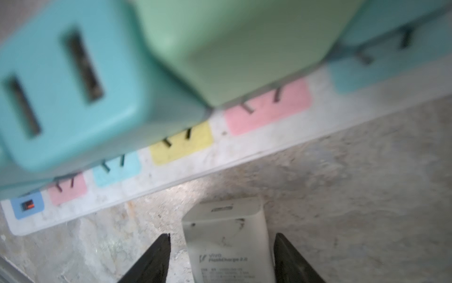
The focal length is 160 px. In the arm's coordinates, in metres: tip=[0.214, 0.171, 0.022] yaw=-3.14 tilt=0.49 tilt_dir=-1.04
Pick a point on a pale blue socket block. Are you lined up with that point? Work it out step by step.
Pale blue socket block: pixel (124, 172)
Spot straight below the gripper: (220, 240)
Offset right in the image ≈ -0.047 m
Offset up in the image ≈ 0.040 m
Image right, in the arm's axes = (cos(yaw), sin(yaw)) = (cos(-3.14), sin(-3.14)) = (-1.000, -0.002)
Image up, in the arm's axes = (-sin(yaw), cos(yaw)) = (0.002, -1.000)
Move = offset right × image right + offset up × image up = -0.047 × (-1.000, -0.002) + 0.040 × (0.002, -1.000) = (0.047, -0.040) m
Target = tip + move = (0.214, 0.171) + (0.047, -0.040) = (0.261, 0.131) m
Distance to move = √(0.047² + (-0.040)²) = 0.062 m
Lined up (within 0.02 m)? 0.062 ≥ 0.02, so no
